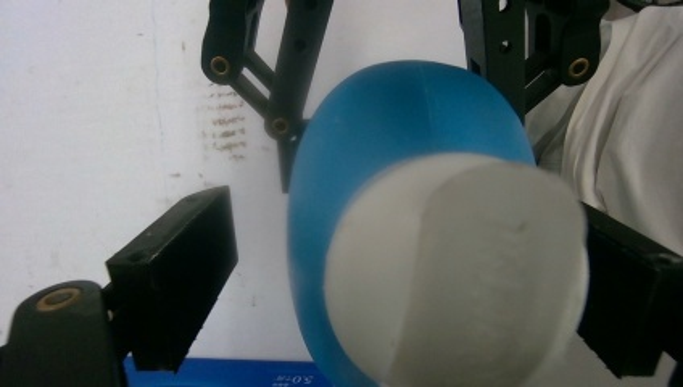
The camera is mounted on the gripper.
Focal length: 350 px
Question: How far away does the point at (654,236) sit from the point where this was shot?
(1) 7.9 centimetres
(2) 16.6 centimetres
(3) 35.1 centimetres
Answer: 3

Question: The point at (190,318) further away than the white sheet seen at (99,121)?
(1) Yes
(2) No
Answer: 2

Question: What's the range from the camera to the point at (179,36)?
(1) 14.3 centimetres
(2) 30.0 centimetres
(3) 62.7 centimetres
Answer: 2

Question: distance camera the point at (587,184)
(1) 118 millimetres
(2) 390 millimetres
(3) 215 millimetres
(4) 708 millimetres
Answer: 2

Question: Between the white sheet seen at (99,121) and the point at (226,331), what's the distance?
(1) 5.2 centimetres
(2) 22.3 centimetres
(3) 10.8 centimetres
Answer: 2

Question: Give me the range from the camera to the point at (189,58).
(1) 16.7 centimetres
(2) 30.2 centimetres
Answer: 2

